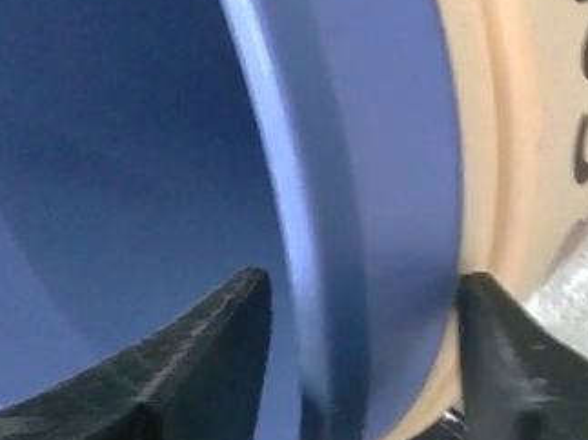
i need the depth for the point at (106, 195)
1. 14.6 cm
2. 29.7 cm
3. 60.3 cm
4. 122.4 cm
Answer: 2
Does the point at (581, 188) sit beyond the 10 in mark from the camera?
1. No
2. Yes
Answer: 1
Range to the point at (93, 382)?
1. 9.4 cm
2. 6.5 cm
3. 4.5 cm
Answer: 1
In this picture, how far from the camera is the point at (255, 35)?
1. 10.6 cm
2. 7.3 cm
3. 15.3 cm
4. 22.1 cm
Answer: 1
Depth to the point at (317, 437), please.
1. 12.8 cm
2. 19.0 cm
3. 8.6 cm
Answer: 1
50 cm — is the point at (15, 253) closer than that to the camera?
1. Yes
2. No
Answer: 1
